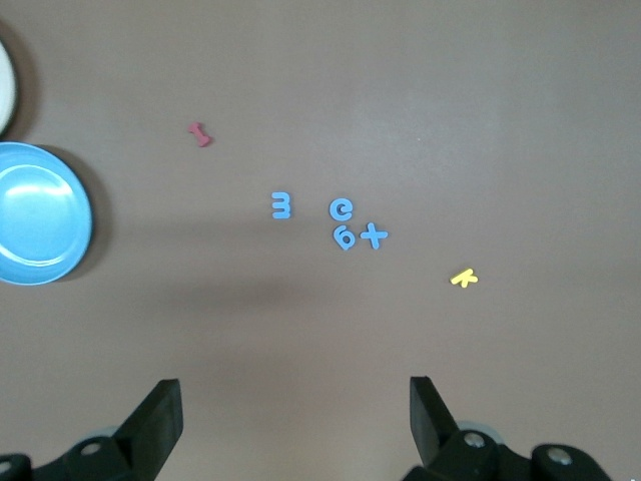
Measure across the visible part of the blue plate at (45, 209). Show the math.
Real span: about 18.7 cm
Edges: (46, 151), (46, 283)
Span in pixels = 283 - 151 = 132 px
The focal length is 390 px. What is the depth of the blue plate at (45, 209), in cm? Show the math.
Depth = focal length * real span / span in pixels = 390 * 18.7 / 132 = 55.2 cm
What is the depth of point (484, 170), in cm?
54.6
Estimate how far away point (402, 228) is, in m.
0.564
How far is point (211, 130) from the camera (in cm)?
53.8
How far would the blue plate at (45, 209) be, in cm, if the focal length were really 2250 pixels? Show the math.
Depth = focal length * real span / span in pixels = 2250 * 18.7 / 132 = 318.8 cm
